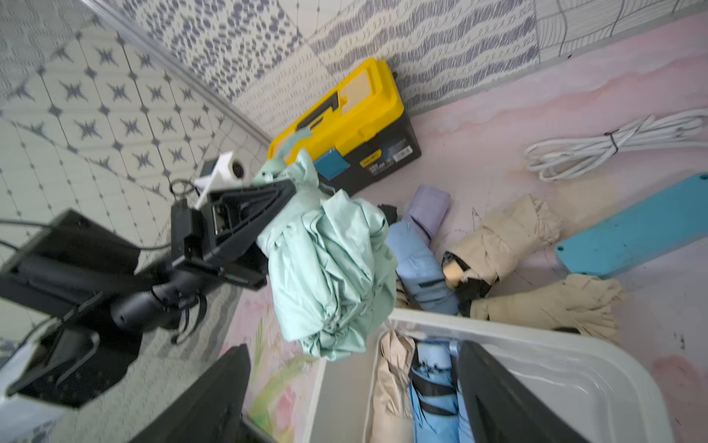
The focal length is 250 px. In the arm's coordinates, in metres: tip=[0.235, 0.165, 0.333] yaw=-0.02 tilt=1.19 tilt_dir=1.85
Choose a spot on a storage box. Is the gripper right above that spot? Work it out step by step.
Storage box: pixel (362, 143)
Spot straight below the gripper: (504, 395)
Offset right in the picture ≈ -0.111 m
Offset up in the picture ≈ 0.390 m
Picture right, in the arm's axes = (cos(yaw), sin(yaw)) = (cos(-0.02), sin(-0.02)) = (1.000, -0.020)
Picture up, in the arm's axes = (-sin(yaw), cos(yaw)) = (0.020, 1.000)
Move = offset right · picture right + offset up · picture up = -0.111 · (1.000, -0.020) + 0.390 · (0.020, 1.000) = (-0.103, 0.392) m
Goal = tip + move = (0.235, 0.165) + (-0.103, 0.392) = (0.132, 0.557) m
Distance to move = √((-0.103)² + 0.392²) = 0.405 m
Lined up (within 0.02 m)? 0.405 ≥ 0.02, so no
